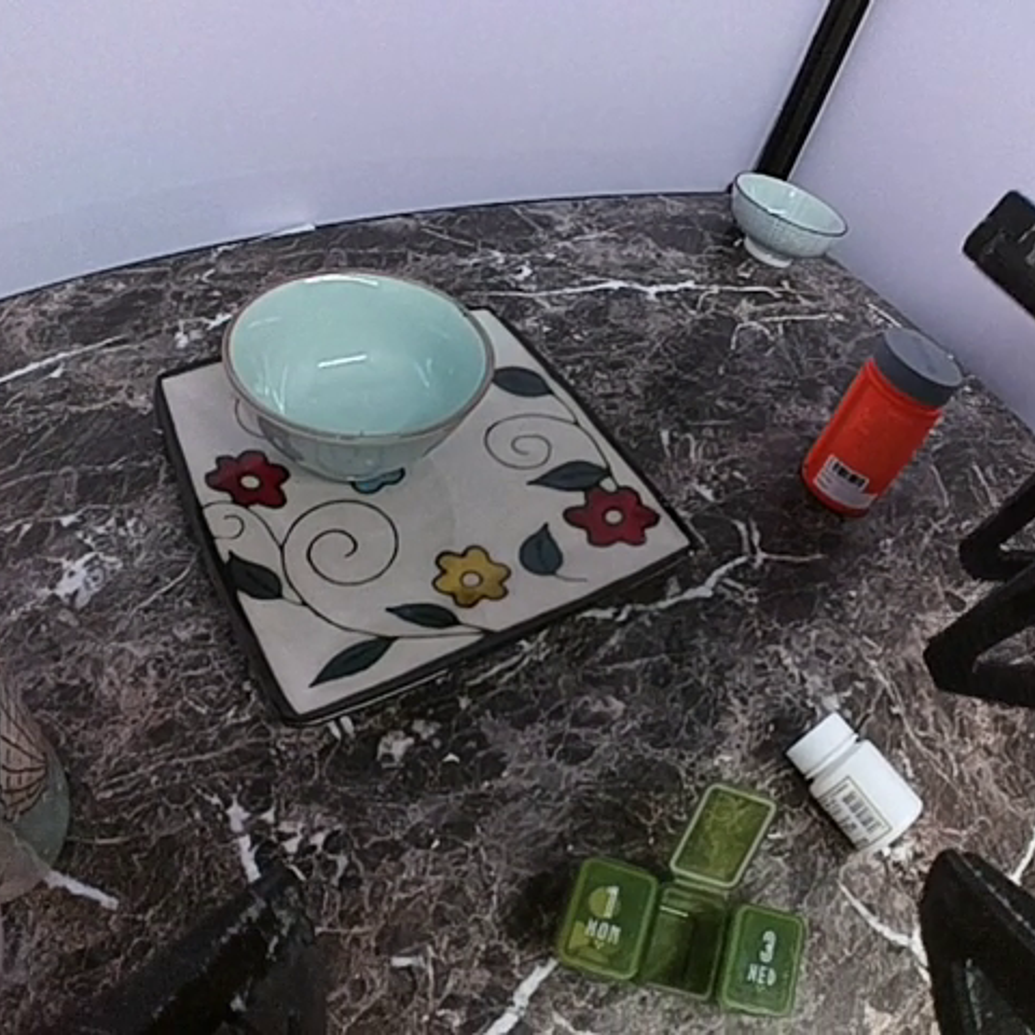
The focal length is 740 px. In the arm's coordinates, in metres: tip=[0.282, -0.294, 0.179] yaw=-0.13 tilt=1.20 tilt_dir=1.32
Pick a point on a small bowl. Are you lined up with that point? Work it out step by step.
Small bowl: pixel (356, 367)
Going straight down, the gripper lands at: (476, 1013)
Offset right in the picture ≈ -0.093 m
Offset up in the picture ≈ 0.260 m
Picture right, in the arm's axes = (cos(yaw), sin(yaw)) = (cos(-0.13), sin(-0.13)) = (0.992, -0.130)
Picture up, in the arm's axes = (-sin(yaw), cos(yaw)) = (0.130, 0.992)
Move = offset right × picture right + offset up × picture up = -0.093 × (0.992, -0.130) + 0.260 × (0.130, 0.992) = (-0.058, 0.270) m
Goal = tip + move = (0.282, -0.294) + (-0.058, 0.270) = (0.224, -0.024) m
Distance to move = √((-0.058)² + 0.270²) = 0.276 m
Lined up (within 0.02 m)? 0.276 ≥ 0.02, so no
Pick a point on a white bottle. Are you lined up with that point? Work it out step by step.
White bottle: pixel (850, 775)
Going straight down, the gripper lands at: (476, 1013)
Offset right in the picture ≈ 0.140 m
Offset up in the picture ≈ 0.093 m
Picture right, in the arm's axes = (cos(yaw), sin(yaw)) = (cos(-0.13), sin(-0.13)) = (0.992, -0.130)
Picture up, in the arm's axes = (-sin(yaw), cos(yaw)) = (0.130, 0.992)
Move = offset right × picture right + offset up × picture up = 0.140 × (0.992, -0.130) + 0.093 × (0.130, 0.992) = (0.151, 0.074) m
Goal = tip + move = (0.282, -0.294) + (0.151, 0.074) = (0.433, -0.220) m
Distance to move = √(0.151² + 0.074²) = 0.168 m
Lined up (within 0.02 m)? 0.168 ≥ 0.02, so no
